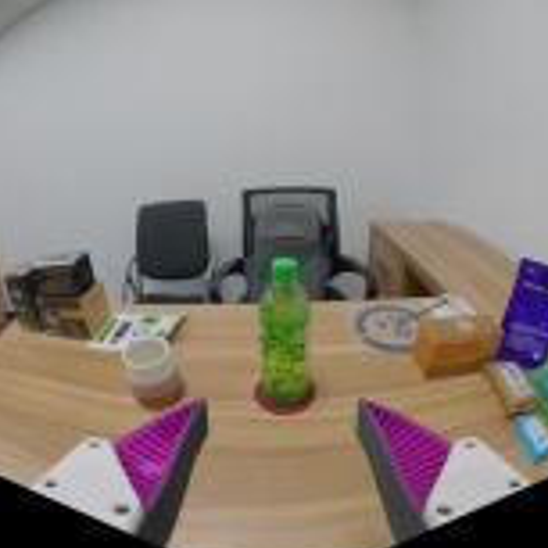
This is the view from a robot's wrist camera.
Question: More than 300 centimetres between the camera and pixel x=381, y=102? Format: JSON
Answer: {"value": false}

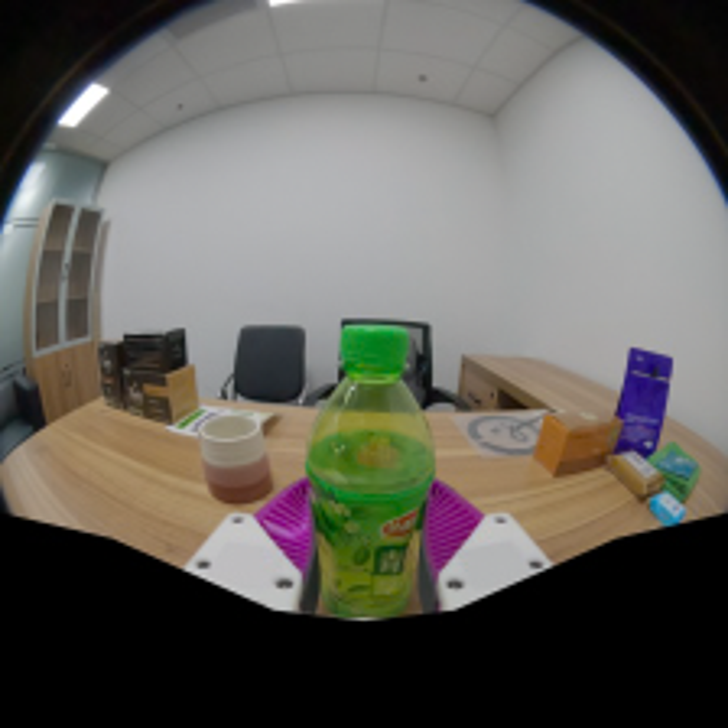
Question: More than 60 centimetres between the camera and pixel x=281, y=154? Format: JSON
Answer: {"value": true}

